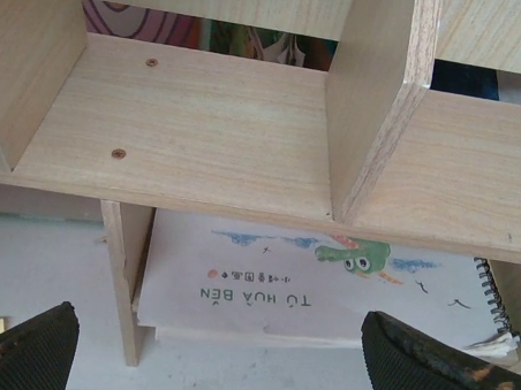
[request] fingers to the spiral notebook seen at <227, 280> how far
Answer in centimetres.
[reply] It measures 20.4 cm.
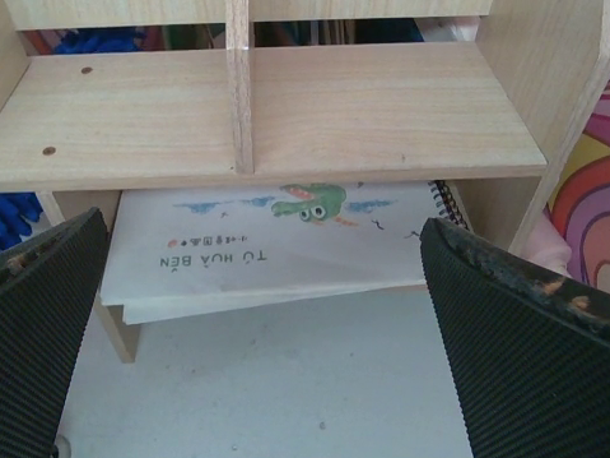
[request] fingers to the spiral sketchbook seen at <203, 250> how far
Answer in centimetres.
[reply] It measures 26.8 cm.
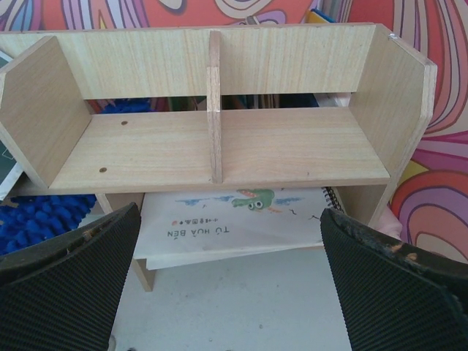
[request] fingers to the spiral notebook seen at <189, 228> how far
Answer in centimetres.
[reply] It measures 26.7 cm.
